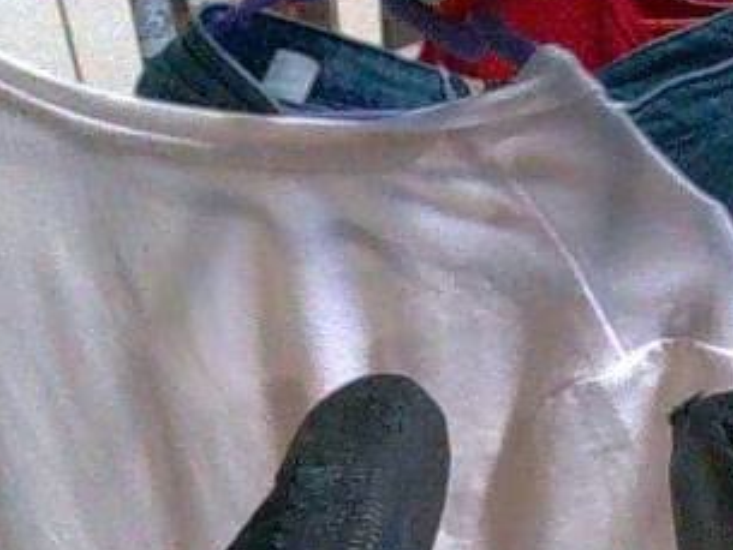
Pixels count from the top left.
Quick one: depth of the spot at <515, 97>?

28.9 cm

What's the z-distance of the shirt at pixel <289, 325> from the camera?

33.9 cm

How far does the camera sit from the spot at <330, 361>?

33.5 cm

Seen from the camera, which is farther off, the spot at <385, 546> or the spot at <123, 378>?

The spot at <123, 378>

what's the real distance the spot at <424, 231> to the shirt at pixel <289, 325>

5.9 cm

